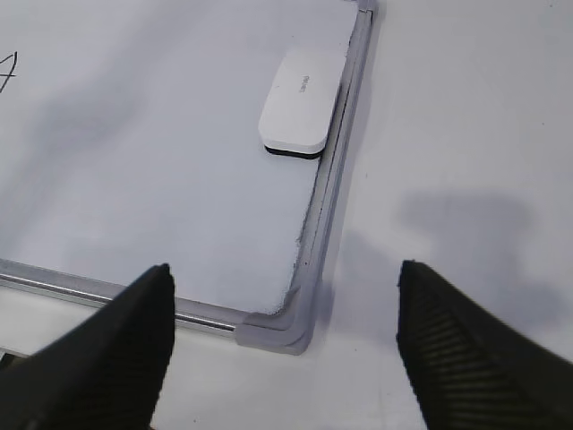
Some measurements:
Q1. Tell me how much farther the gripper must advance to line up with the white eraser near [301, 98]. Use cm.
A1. 30.2

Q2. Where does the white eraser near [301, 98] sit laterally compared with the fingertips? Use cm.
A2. right by 2.1

